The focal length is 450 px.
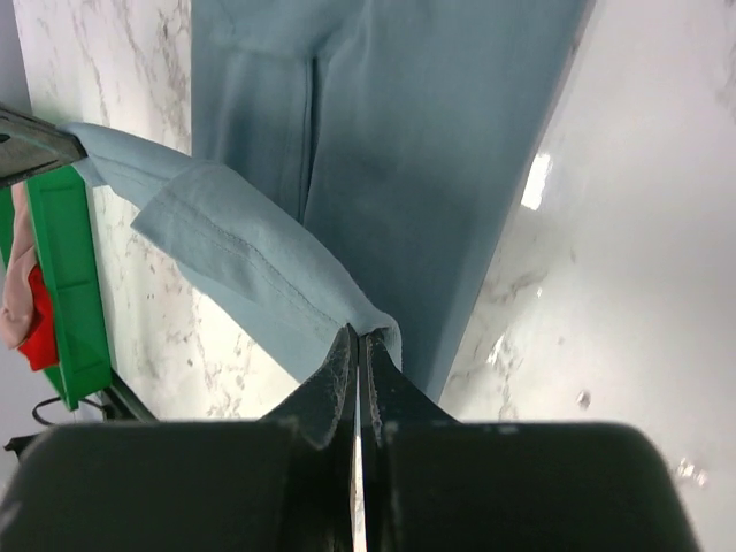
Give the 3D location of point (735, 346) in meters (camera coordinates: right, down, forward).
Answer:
(0.126, 0.024, 0.151)

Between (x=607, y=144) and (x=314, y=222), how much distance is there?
15.9 centimetres

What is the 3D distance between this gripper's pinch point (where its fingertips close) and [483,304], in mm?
86

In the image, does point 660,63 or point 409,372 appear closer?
point 660,63

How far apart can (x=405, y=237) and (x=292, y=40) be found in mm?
133

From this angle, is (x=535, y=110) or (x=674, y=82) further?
(x=535, y=110)

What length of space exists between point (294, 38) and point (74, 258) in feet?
1.50

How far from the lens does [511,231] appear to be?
0.20 meters

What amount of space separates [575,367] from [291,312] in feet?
0.40

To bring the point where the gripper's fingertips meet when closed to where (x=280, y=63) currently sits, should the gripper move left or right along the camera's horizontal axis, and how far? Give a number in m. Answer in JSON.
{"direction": "left", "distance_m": 0.049}

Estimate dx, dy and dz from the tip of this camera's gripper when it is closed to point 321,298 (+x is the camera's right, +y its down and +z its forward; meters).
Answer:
(-0.014, -0.013, 0.009)

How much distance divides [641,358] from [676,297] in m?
0.03

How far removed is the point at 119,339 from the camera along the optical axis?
0.59 m

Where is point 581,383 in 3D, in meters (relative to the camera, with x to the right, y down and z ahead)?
(0.092, 0.045, 0.190)

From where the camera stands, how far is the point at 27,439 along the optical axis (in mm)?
547

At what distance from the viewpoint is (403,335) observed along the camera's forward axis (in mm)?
244

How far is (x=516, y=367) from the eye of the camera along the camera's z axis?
20.9cm

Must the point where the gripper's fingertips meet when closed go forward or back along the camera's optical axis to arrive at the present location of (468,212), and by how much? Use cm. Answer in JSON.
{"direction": "forward", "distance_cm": 5.8}

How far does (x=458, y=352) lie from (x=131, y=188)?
19.5 centimetres

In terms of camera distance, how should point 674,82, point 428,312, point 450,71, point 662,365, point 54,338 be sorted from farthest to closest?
point 54,338
point 428,312
point 450,71
point 662,365
point 674,82

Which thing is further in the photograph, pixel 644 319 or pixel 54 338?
pixel 54 338

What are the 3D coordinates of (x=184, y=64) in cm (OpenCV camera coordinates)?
(-13.7, -16.1, 33.8)

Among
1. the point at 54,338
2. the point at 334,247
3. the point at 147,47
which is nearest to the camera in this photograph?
the point at 334,247

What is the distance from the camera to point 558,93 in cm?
17.0

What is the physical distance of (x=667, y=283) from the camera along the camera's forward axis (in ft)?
0.53

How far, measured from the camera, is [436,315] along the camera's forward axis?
0.759ft

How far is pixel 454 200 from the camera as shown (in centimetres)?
21.0
